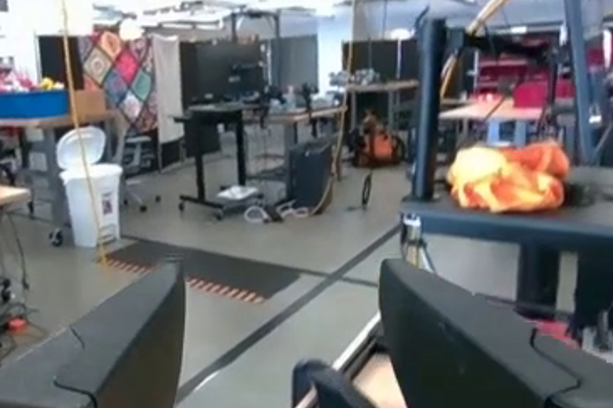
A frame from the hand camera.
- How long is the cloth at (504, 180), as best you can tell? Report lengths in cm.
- I'd guess 24.3 centimeters.
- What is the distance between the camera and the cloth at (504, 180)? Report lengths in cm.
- 110.3 centimeters.
